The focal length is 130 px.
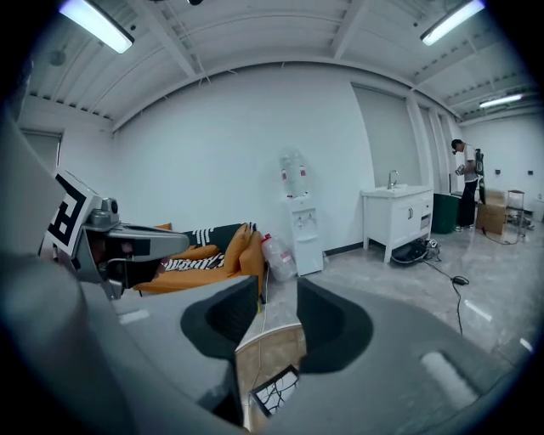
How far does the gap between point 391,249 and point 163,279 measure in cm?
247.7

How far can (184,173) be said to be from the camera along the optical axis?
1.43 m

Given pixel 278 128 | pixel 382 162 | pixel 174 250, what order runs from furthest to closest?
pixel 382 162, pixel 278 128, pixel 174 250

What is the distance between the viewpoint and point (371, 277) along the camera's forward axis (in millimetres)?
1071

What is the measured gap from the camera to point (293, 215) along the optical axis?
125.1 cm

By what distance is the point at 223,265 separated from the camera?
110.2 centimetres

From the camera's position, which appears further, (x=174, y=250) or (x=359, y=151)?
(x=359, y=151)

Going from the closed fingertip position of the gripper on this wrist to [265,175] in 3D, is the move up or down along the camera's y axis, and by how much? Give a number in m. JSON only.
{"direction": "up", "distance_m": 0.491}

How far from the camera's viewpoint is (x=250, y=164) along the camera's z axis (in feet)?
4.73

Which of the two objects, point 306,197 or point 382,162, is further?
point 382,162

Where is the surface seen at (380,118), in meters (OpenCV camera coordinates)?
(1.697, -1.516, 1.425)

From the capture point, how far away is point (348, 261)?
1.45 meters

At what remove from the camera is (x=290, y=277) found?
4.120ft

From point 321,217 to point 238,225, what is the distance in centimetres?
104.4

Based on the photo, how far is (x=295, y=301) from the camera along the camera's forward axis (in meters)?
1.03

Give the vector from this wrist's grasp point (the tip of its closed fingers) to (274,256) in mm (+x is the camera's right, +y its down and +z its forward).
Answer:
(2, 407, 1210)

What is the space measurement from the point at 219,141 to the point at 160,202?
1.21 m

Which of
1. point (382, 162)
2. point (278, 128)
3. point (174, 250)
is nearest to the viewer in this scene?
point (174, 250)

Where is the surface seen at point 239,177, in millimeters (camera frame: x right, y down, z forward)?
(-419, -413, 1464)

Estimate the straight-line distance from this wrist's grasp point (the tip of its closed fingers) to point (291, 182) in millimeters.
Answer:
1238

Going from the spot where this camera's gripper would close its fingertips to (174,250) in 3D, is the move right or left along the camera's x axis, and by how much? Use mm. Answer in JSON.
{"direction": "left", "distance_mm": 124}

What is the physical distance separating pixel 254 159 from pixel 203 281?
1365 millimetres

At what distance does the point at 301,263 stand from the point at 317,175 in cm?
104.8

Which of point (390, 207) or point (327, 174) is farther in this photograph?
point (327, 174)

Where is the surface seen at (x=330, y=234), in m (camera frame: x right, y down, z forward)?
(0.736, 0.283, 1.611)

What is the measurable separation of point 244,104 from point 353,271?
2.39 meters

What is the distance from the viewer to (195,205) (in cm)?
150.1
